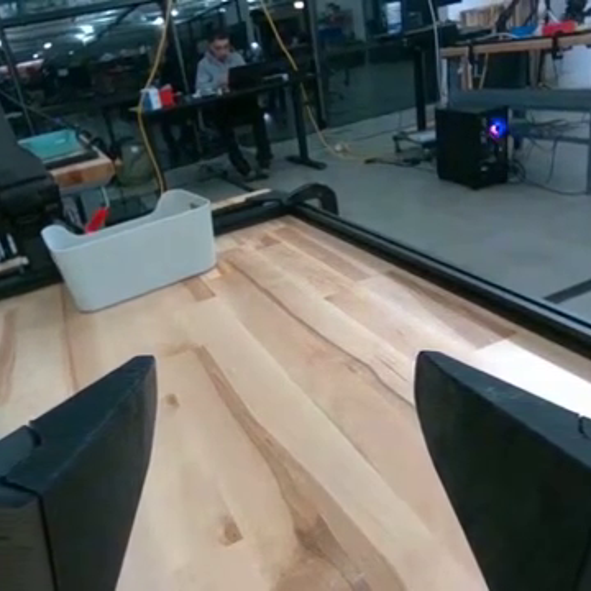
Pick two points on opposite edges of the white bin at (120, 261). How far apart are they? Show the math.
True size ≈ 17.9 cm
Edge pixels: (61, 271), (212, 226)
Apparent size = √((212 − 61)² + (271 − 226)²) = 158 px
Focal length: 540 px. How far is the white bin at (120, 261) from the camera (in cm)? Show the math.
Depth = focal length × true size / apparent size = 540 × 17.9 / 158 = 61.2 cm
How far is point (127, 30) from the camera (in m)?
4.529
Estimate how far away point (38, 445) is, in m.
0.068
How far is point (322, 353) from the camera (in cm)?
44.8
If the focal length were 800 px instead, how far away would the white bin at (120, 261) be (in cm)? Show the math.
Depth = focal length × true size / apparent size = 800 × 17.9 / 158 = 90.6 cm
